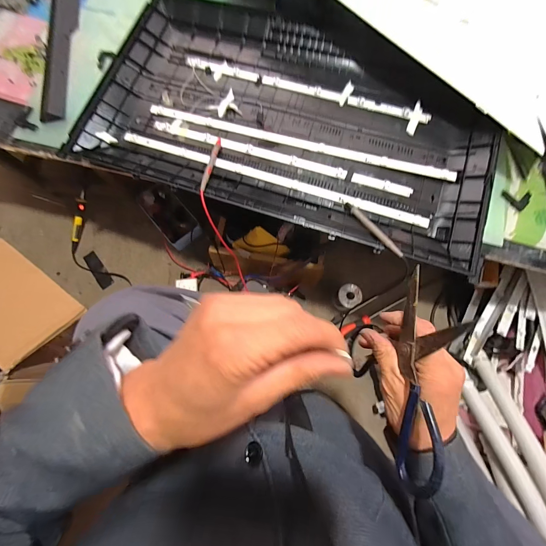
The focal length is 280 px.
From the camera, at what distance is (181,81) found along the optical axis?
53.8 centimetres

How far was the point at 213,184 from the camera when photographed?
1.544ft

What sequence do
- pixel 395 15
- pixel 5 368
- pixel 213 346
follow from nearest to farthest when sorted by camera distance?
pixel 213 346, pixel 5 368, pixel 395 15

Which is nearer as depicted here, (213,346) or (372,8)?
(213,346)

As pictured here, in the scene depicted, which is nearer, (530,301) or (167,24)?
(167,24)

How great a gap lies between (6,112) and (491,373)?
3.682 feet

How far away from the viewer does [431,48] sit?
456 mm

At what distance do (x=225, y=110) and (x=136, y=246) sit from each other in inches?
17.98

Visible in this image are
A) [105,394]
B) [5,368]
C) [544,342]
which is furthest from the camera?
[544,342]

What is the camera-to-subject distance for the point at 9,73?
1.761 ft

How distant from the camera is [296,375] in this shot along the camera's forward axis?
0.566 ft

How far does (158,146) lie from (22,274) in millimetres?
321

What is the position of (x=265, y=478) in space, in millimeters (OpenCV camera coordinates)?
(-8, 199, 281)

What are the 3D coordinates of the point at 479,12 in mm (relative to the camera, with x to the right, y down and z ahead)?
(359, -456, 463)

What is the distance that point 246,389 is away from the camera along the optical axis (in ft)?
0.54

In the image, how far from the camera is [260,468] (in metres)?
0.29

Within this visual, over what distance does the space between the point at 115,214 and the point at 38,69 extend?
1.107 feet

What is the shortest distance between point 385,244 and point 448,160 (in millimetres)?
216

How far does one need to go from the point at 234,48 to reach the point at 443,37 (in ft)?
1.27

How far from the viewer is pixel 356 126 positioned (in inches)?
20.00

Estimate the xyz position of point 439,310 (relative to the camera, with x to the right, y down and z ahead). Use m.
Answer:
(0.445, 0.098, 0.754)

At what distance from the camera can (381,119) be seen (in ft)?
1.67

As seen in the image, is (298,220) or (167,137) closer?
(298,220)
